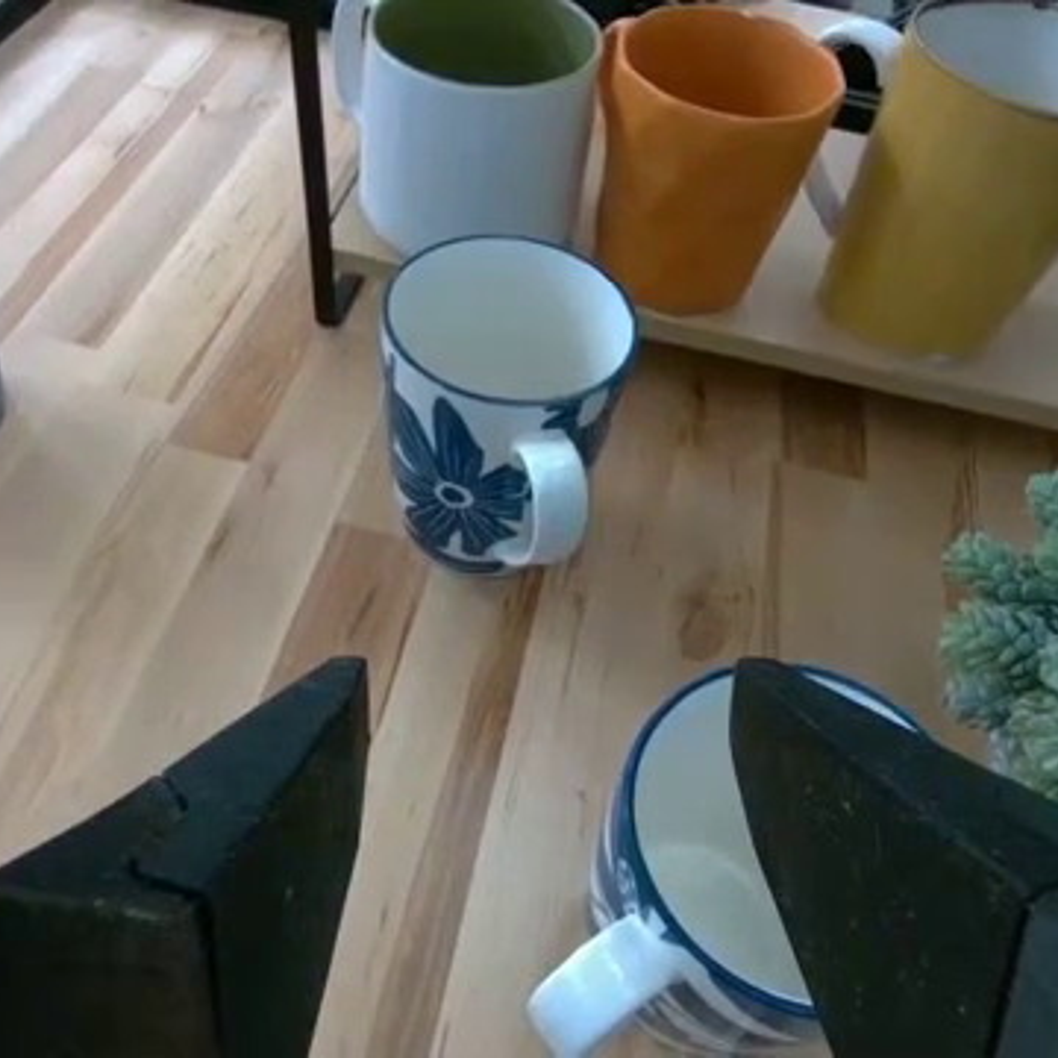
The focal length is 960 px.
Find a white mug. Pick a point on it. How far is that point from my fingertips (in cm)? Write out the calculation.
Where the fingertips would meet: pixel (564, 703), depth ≈ 11.0 cm
White mug: pixel (442, 92), depth ≈ 35.3 cm
Forward = object depth - fingertip depth = 35.3 - 11.0 = 24.3 cm
Right of the fingertips ≈ -2.3 cm
Down from the fingertips ≈ -18.5 cm
Distance = √(forward² + right² + down²) = √(24.3² + (-2.3)² + (-18.5)²) = 30.6 cm
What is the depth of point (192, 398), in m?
0.43
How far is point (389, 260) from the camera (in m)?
0.42
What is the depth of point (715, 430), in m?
0.44
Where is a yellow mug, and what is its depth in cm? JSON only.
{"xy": [983, 207], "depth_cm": 34.4}
